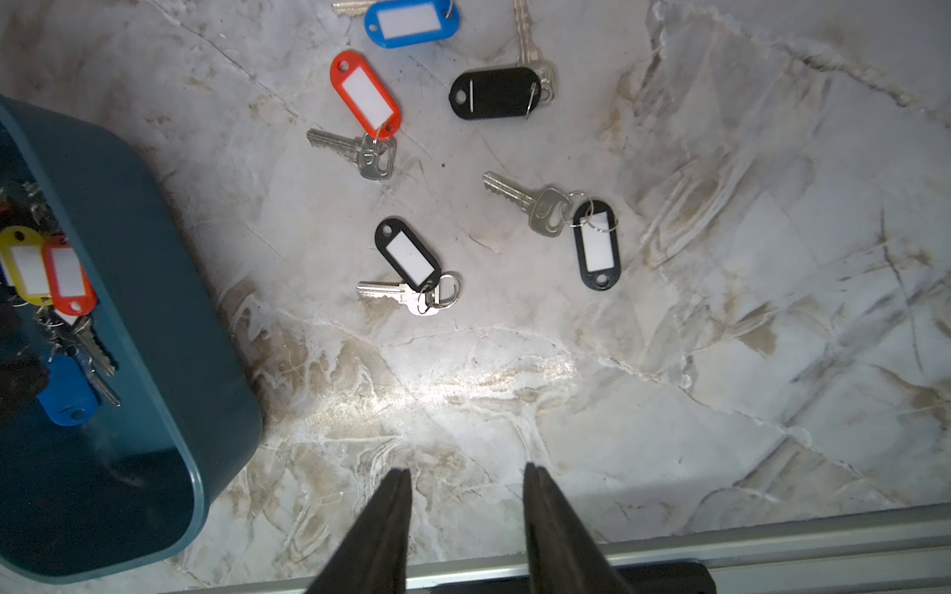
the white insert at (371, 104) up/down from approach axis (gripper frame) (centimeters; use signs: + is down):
-9.4
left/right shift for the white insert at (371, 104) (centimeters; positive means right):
-5.6
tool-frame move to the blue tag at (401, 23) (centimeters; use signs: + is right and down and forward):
[-3.6, -12.7, 14.5]
